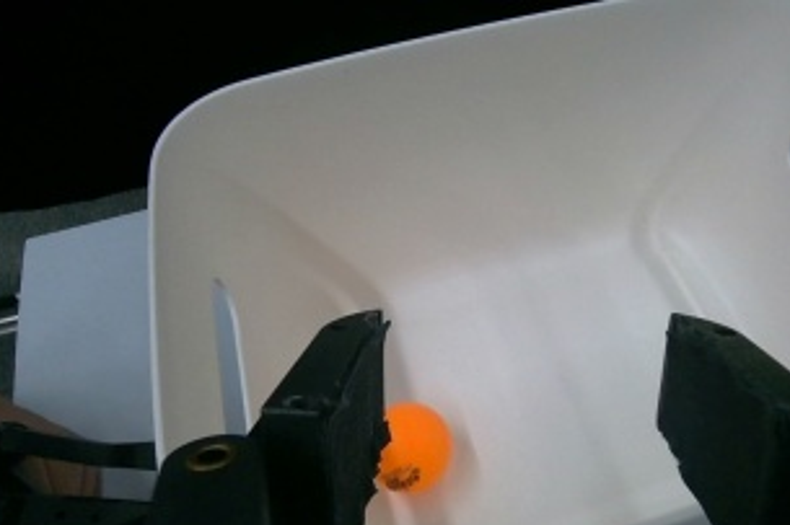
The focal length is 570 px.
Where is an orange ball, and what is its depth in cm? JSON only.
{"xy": [418, 448], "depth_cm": 25.9}
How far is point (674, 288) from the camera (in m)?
0.32
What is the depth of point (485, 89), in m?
0.23
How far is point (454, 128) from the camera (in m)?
0.25
